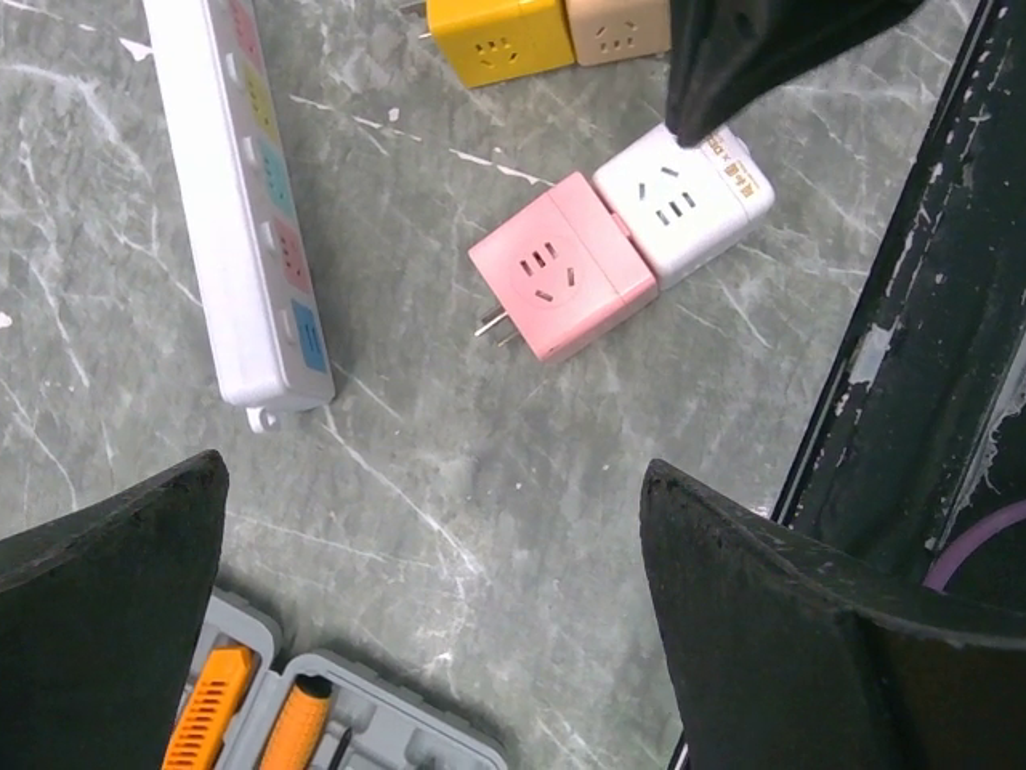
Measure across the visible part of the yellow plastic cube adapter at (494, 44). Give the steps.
Actual size ~ 6.6 cm
Edge pixels: (436, 44), (571, 44)
Size in pixels = 571 - 436 = 135 px
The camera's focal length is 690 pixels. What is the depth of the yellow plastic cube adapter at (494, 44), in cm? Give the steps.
Depth = focal length * actual size / size in pixels = 690 * 6.6 / 135 = 33.7 cm
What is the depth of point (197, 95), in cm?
30.6
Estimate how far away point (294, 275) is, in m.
0.341
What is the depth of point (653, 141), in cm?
29.2
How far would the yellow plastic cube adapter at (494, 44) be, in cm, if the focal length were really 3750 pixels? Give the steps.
Depth = focal length * actual size / size in pixels = 3750 * 6.6 / 135 = 183.3 cm
